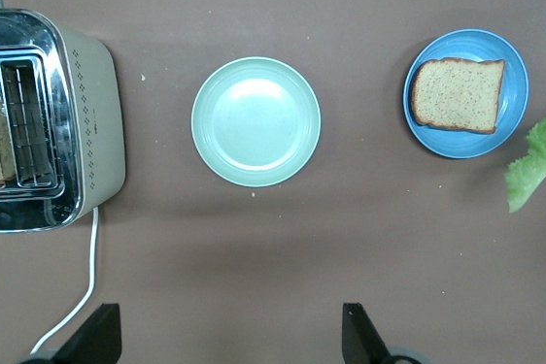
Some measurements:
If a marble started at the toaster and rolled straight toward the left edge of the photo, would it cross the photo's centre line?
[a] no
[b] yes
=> a
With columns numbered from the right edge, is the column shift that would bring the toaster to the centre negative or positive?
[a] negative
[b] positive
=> a
